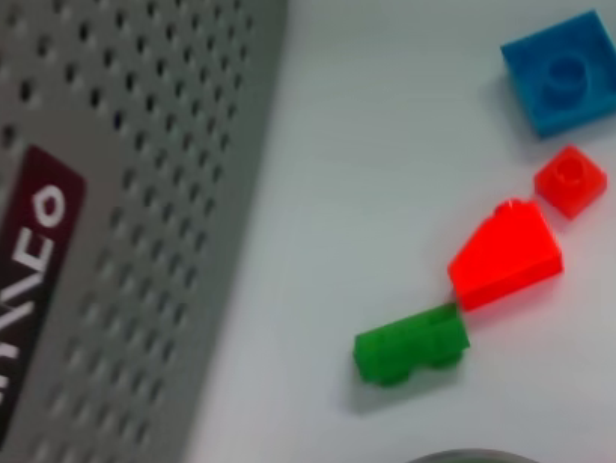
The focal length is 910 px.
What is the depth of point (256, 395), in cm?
26.9
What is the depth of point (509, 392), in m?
0.255
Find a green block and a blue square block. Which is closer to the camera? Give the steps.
Green block: pixel (426, 340), depth ~ 25.1 cm
Blue square block: pixel (570, 76), depth ~ 28.4 cm
Compare the depths: 25.1 < 28.4
Closer to the camera: green block
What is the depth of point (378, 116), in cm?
30.0
